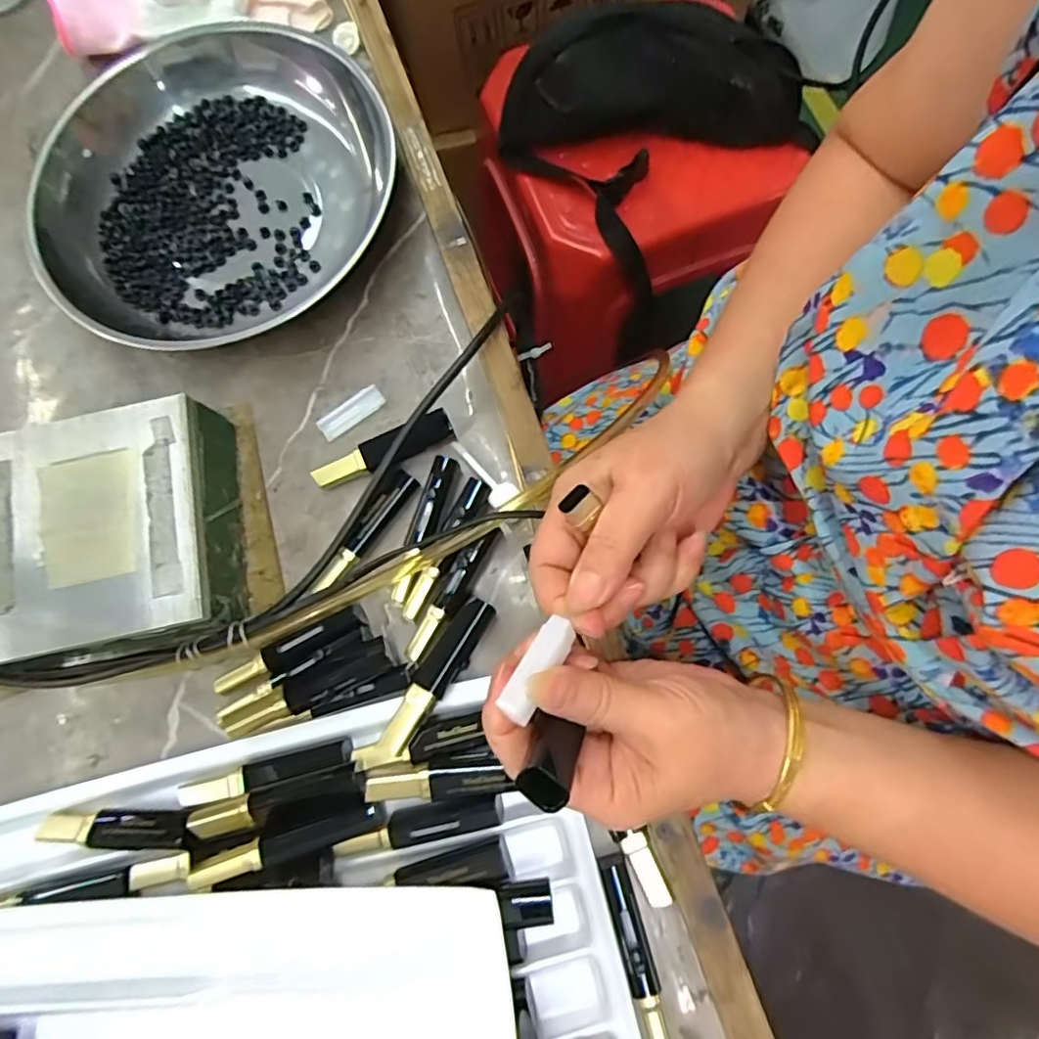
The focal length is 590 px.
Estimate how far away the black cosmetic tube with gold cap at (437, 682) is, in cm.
30.1
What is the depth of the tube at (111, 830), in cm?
29.5
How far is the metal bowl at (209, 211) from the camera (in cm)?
36.8
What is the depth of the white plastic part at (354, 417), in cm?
35.1
